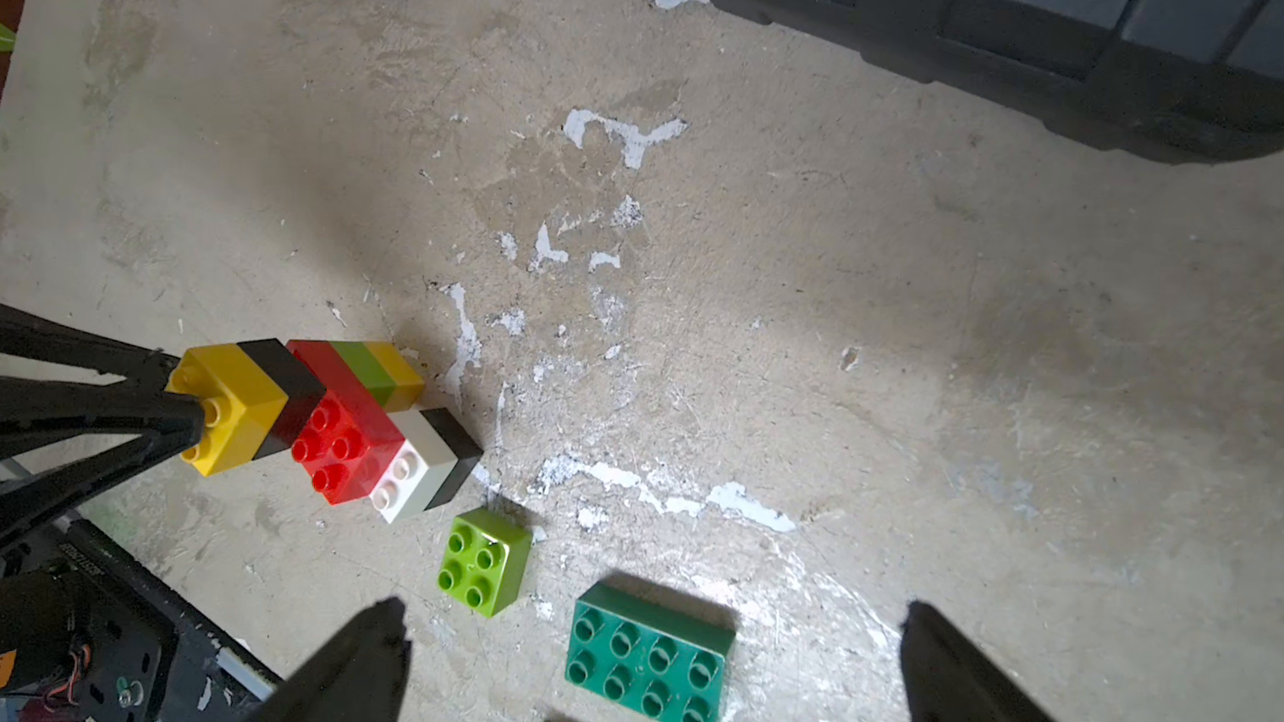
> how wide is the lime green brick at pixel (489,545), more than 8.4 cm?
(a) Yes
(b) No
(b)
